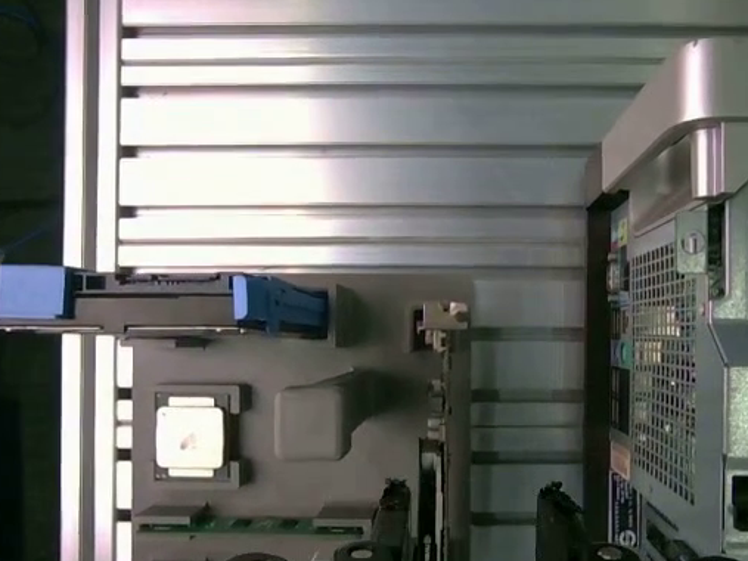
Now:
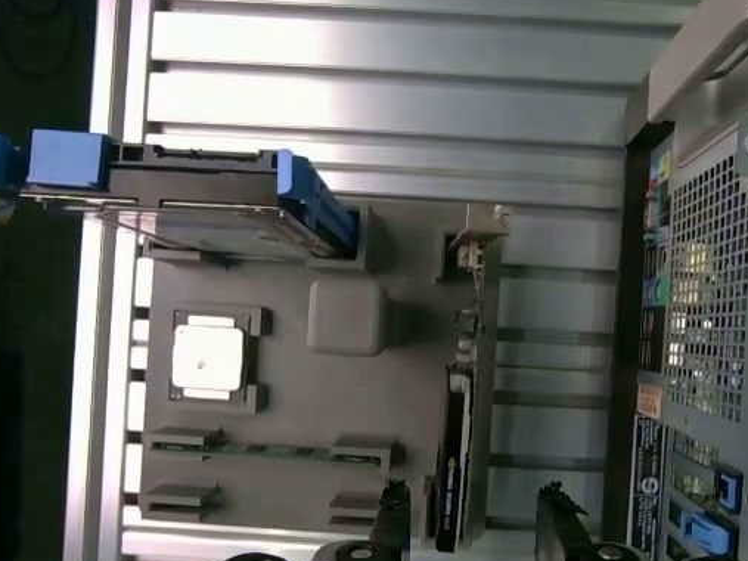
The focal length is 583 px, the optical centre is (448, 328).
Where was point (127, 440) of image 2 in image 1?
[117, 518]
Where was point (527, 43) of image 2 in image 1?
[486, 110]
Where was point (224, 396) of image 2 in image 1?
[208, 474]
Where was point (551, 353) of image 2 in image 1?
[525, 412]
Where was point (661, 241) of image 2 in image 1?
[623, 305]
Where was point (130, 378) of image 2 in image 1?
[117, 458]
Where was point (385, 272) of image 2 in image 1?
[358, 344]
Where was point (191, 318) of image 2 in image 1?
[171, 399]
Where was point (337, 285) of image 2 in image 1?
[299, 392]
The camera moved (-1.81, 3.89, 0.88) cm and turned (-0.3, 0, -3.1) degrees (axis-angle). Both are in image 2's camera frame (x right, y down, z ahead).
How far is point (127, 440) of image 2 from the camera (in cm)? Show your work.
Same point in image 1: (117, 518)
Lens distortion: small
Without the rotation = (117, 518) rotated by (0.3, 0, 3.1) degrees = (108, 496)
Shift in y = 496 - 440 = 56 px
Pixels from centre = 496 - 328 = 168 px
Depth = (focal length × move down - pixels from centre × move ahead) / shift = (583 × 3.89 - 168 × 0.88) / 56 = (2267.87 - 147.84) / 56 = 2120.03 / 56 = 37.9 cm
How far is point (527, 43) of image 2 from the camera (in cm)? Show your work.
Same point in image 1: (486, 110)
Lens distortion: small
Without the rotation = (486, 110) rotated by (0.3, 0, 3.1) degrees = (498, 109)
Shift in y = 109 - 43 = 66 px
Pixels from centre = 109 - 328 = -219 px
Depth = (focal length × move down - pixels from centre × move ahead) / shift = (583 × 3.89 - (-219) × 0.88) / 66 = (2267.87 - (-192.72)) / 66 = 2460.59 / 66 = 37.3 cm
